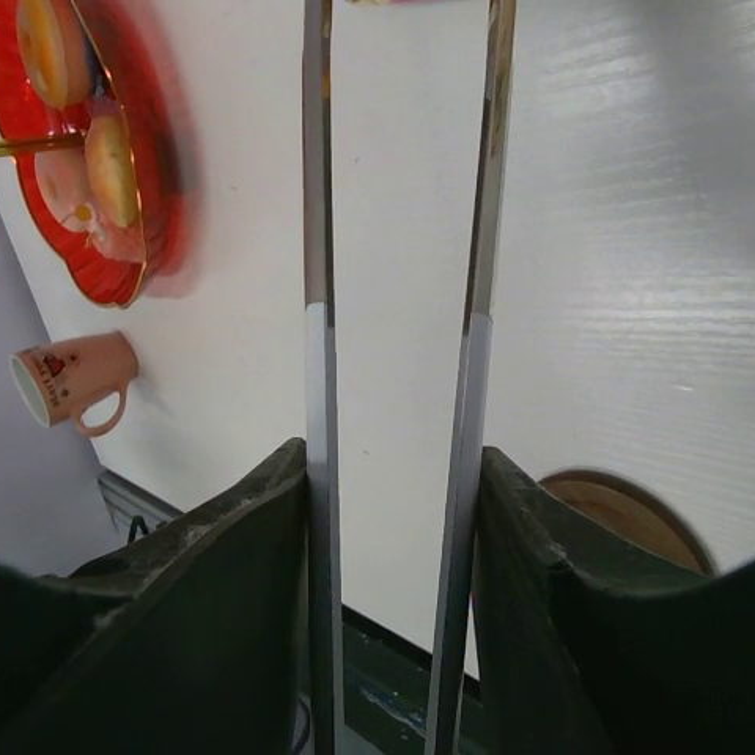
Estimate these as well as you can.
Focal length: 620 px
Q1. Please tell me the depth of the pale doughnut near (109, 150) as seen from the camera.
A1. Maybe 13.5 inches.

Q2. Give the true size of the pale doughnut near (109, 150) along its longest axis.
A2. close to 2.4 inches

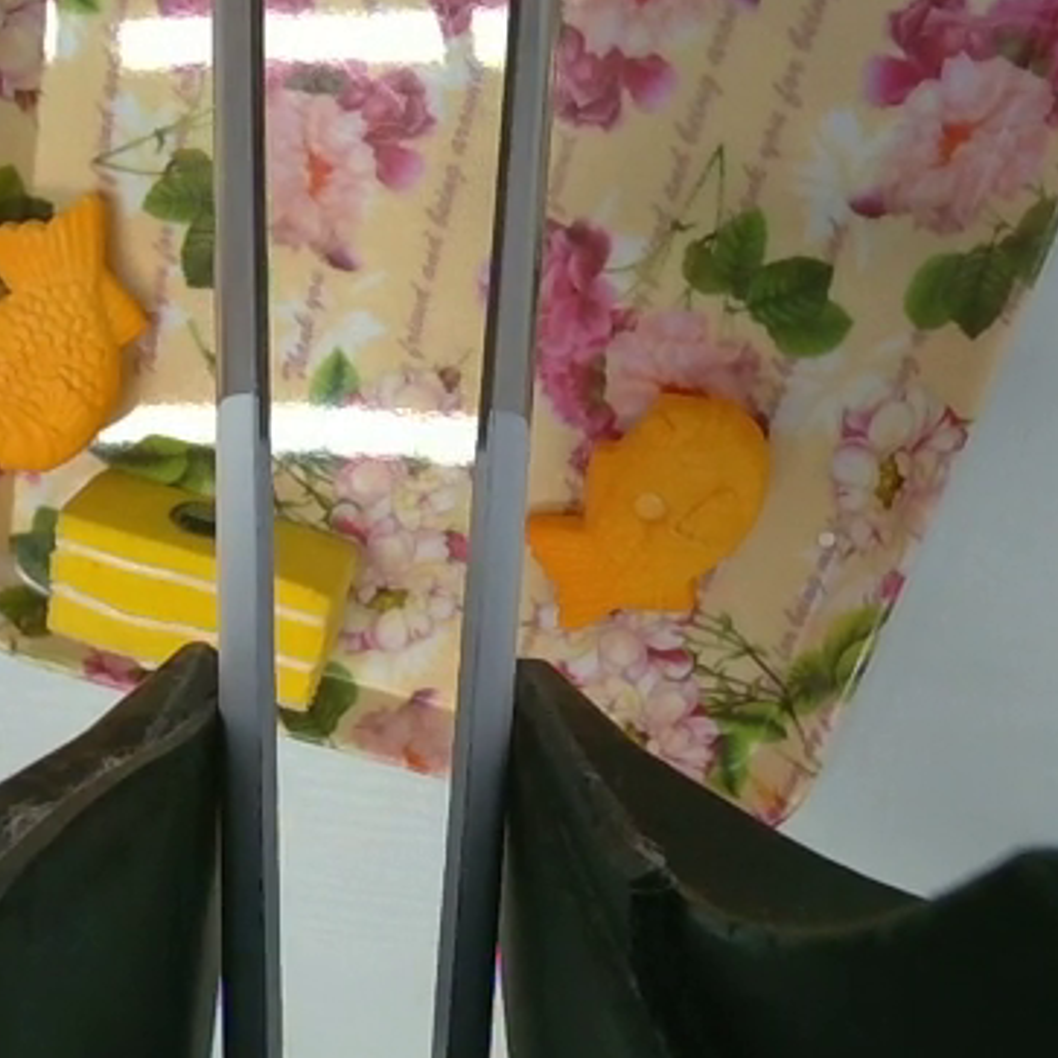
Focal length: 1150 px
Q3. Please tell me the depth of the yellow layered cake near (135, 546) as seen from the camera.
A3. Maybe 9.9 inches.

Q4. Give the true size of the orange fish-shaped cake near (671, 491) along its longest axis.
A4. close to 2.4 inches

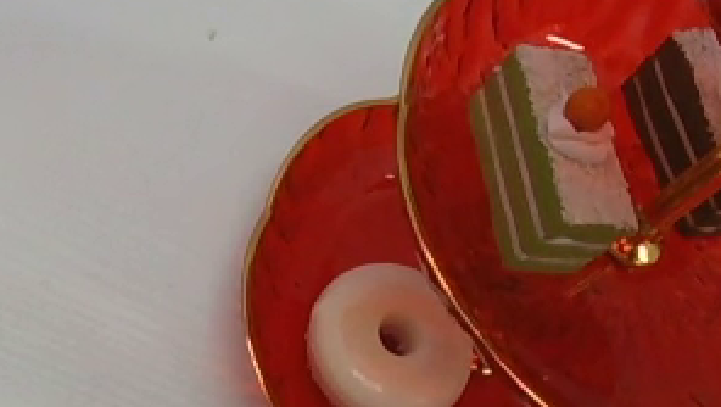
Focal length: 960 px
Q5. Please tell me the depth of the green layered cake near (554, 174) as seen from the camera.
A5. Maybe 11.2 inches.

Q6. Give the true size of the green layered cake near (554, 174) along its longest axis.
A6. close to 2.8 inches

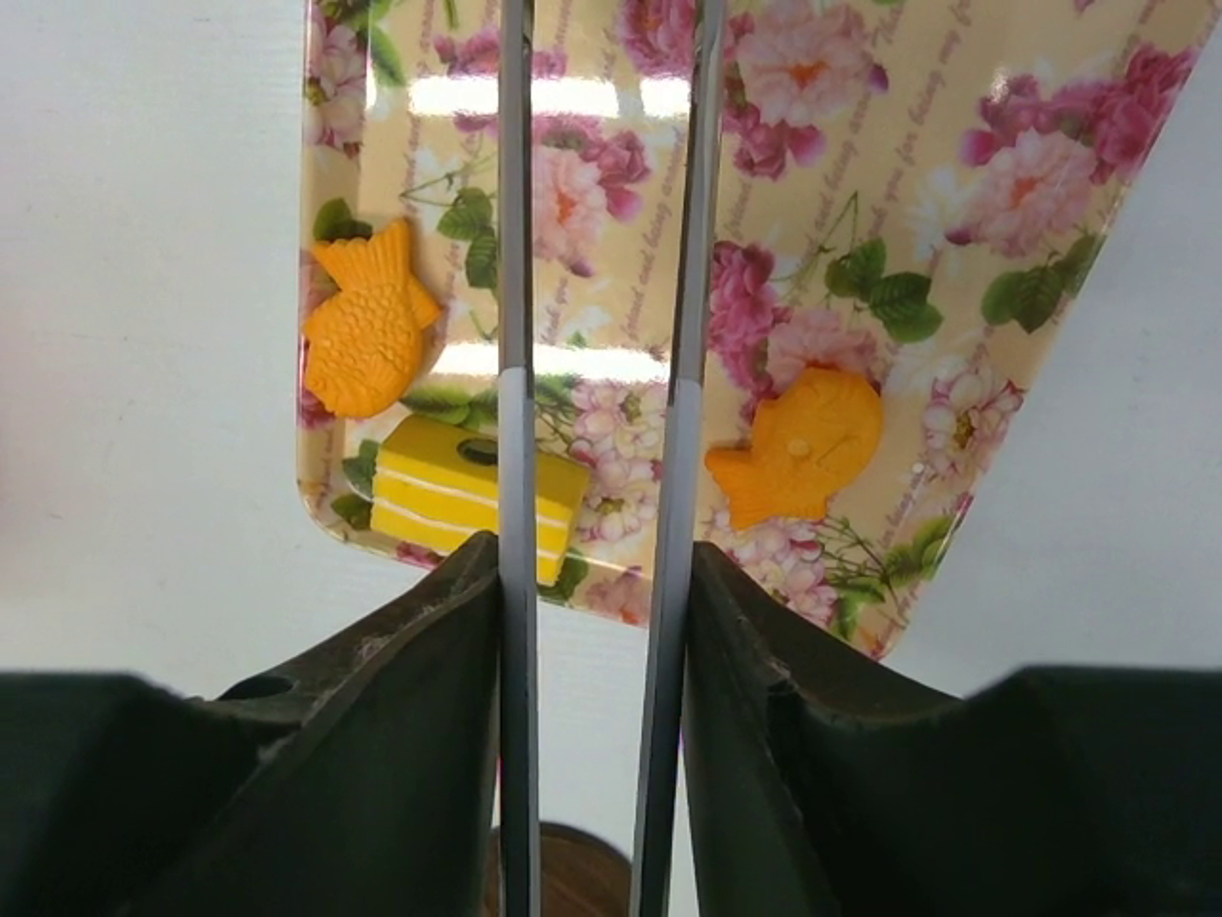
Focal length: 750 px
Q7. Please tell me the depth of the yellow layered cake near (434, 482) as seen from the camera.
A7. Maybe 9.2 inches.

